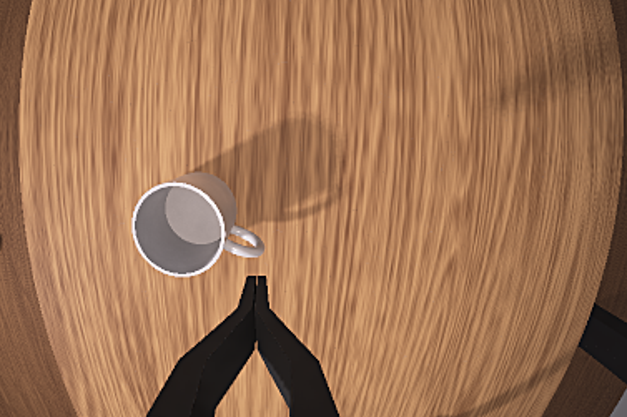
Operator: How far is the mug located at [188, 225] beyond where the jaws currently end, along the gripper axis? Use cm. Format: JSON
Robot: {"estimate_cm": 18.6}
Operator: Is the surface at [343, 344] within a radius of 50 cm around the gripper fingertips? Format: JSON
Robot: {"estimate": true}
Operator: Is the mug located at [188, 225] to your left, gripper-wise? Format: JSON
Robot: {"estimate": true}
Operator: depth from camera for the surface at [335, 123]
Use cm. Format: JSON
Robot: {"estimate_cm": 33.2}
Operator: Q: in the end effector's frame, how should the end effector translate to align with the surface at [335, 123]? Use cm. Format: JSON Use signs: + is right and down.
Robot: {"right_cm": 7.4, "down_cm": -8.2}
